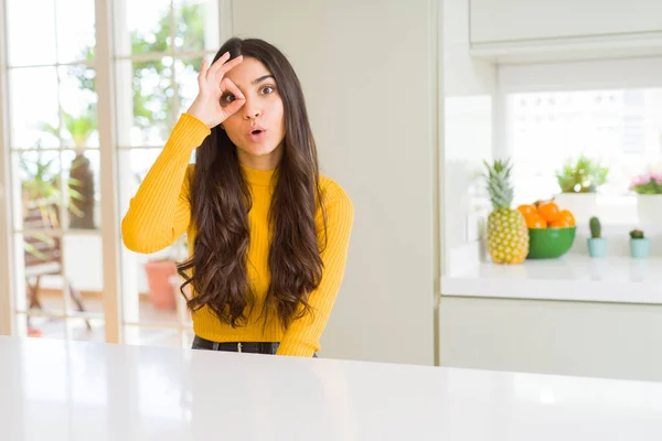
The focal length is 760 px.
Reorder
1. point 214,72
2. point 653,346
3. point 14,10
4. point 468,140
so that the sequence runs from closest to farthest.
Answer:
1. point 214,72
2. point 653,346
3. point 468,140
4. point 14,10

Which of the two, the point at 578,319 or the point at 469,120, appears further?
the point at 469,120

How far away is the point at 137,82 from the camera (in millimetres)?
7512

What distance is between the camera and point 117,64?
2.86 metres

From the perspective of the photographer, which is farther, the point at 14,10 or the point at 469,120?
the point at 14,10

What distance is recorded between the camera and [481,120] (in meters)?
2.84

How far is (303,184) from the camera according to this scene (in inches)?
65.1

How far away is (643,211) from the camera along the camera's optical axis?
2898 mm

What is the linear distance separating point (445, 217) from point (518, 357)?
480 mm

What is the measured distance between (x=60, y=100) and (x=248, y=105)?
1.74 metres

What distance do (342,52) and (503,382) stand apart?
162 centimetres

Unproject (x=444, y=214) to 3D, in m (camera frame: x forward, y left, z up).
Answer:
(2.32, -0.35, 0.02)

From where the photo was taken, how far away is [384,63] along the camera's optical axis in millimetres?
2332

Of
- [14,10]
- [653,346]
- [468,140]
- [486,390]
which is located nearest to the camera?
[486,390]

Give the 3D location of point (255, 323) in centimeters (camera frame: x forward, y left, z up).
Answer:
(165, 16, -23)

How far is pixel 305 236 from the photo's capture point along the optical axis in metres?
1.62

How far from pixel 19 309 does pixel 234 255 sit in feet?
6.32

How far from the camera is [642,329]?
7.14ft

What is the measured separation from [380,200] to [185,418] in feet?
5.27

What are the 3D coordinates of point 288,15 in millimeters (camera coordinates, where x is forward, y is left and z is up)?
(2441, 137, 661)

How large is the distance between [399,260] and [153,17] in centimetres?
724

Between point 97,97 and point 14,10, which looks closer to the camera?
point 97,97

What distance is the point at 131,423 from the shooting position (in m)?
0.81
